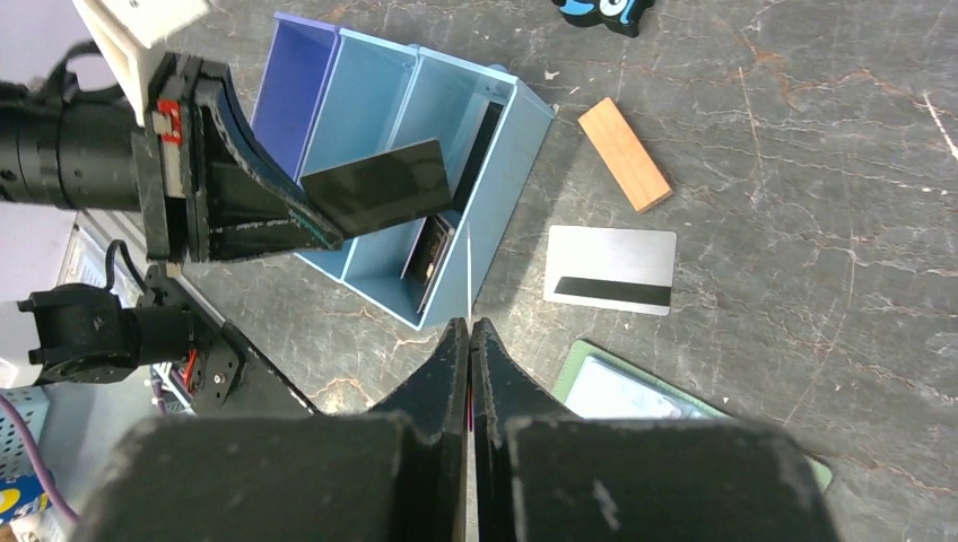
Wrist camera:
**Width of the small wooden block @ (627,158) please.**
0.9 inches, roughly.

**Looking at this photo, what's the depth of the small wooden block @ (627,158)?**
12.2 inches or so.

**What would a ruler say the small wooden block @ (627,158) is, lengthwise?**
close to 3.0 inches

